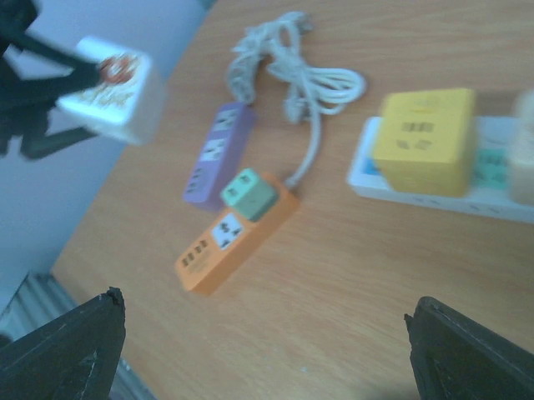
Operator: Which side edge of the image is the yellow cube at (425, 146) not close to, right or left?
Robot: left
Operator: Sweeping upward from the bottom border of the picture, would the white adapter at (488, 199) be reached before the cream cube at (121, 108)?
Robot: yes
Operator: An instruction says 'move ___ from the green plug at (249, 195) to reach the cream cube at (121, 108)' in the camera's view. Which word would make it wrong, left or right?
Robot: right
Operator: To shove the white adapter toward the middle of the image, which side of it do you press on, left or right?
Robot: right
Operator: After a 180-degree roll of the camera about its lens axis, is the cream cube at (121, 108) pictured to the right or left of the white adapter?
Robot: right
